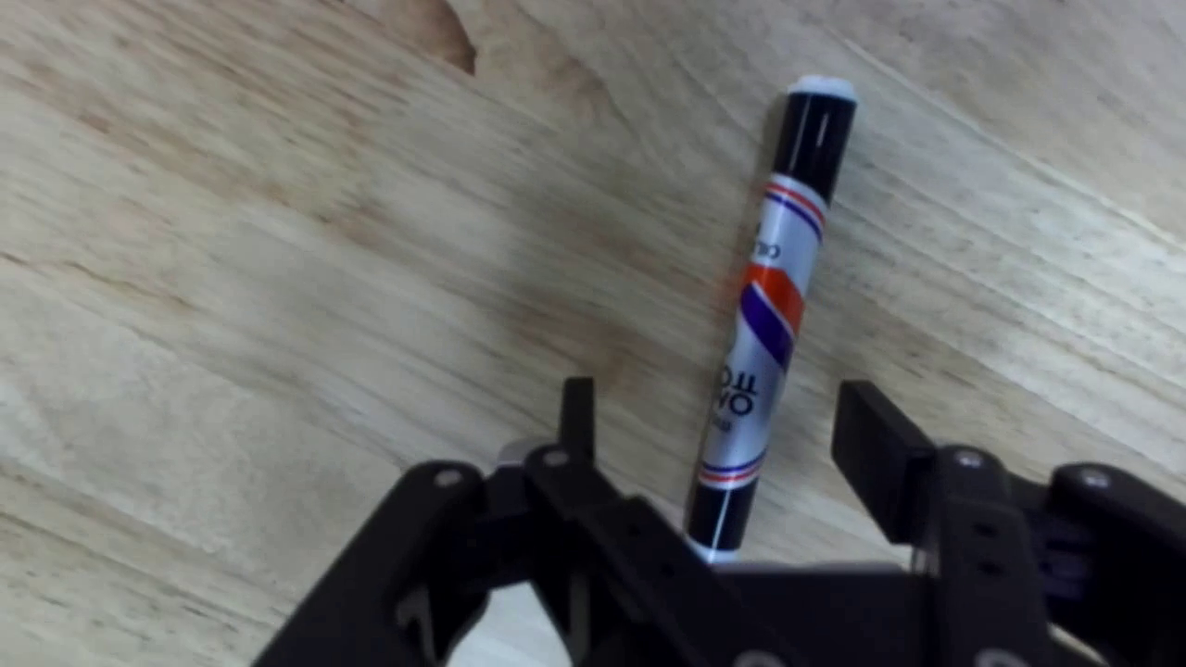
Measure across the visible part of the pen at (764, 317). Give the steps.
True span ≈ 1.5 cm
Opposite edges: (738, 311), (799, 326)
Span in pixels = √((799 - 738)² + (326 - 311)²) = 63 px
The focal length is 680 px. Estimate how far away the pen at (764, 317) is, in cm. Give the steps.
Distance from the camera = focal length · true span / span in pixels = 680 · 1.5 / 63 = 16.2 cm
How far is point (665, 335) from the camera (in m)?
0.18
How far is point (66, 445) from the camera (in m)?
0.19
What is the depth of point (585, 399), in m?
0.15
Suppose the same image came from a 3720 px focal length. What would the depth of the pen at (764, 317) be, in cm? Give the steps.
Distance from the camera = focal length · true span / span in pixels = 3720 · 1.5 / 63 = 88.6 cm
